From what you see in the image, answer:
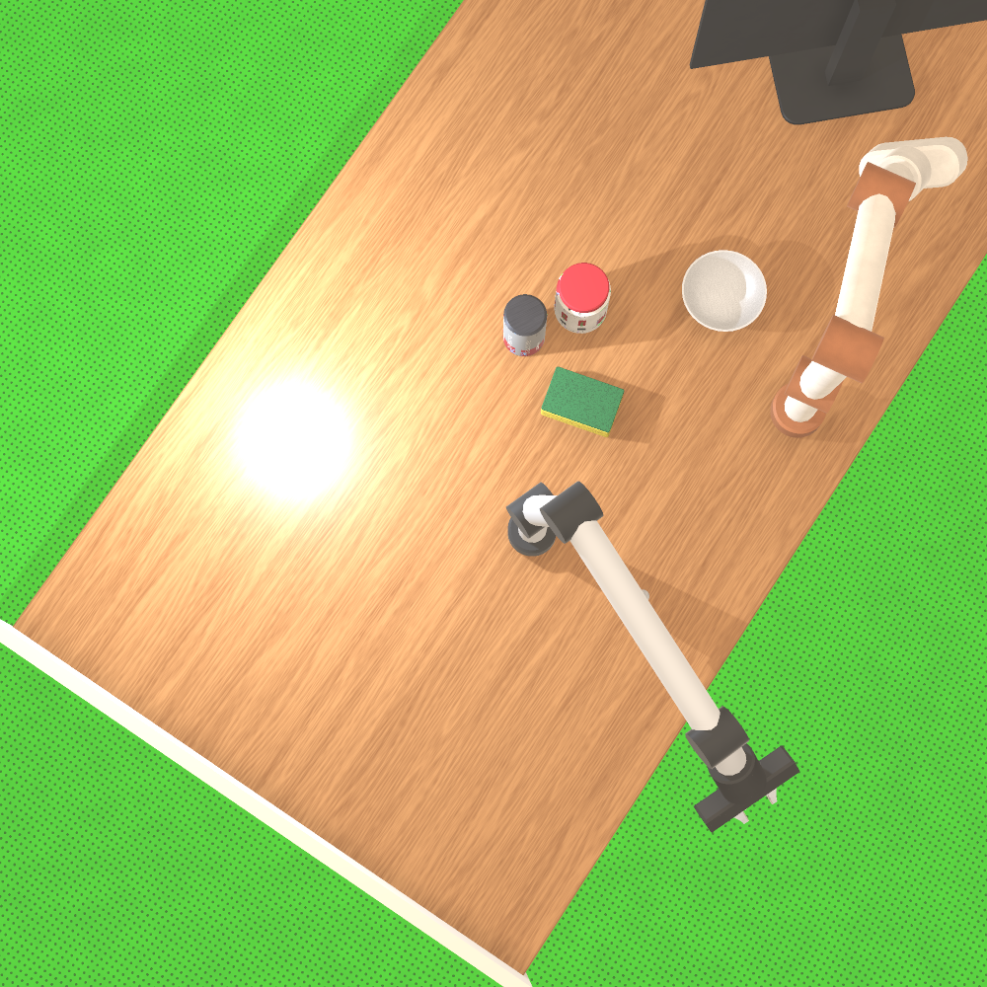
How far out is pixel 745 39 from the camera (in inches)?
114.63

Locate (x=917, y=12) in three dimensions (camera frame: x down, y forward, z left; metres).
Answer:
(-0.738, 2.925, -0.650)

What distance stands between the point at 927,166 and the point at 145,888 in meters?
2.12

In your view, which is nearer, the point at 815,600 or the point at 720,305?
the point at 720,305

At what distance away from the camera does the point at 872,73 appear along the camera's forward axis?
10.124ft

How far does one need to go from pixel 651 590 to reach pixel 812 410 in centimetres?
36.7

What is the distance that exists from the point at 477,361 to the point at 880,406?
636 mm

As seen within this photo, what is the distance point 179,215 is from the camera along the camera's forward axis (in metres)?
4.04

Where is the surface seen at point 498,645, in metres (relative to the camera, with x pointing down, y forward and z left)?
(0.231, 2.907, -0.008)

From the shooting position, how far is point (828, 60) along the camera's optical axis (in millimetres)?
3090

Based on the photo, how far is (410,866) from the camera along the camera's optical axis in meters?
2.84

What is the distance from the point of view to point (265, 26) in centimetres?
412.4

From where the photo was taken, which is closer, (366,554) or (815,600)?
(366,554)

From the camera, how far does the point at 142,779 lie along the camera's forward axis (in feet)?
12.46

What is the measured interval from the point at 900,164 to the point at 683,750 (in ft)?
5.21

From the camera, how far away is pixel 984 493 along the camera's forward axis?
3921mm

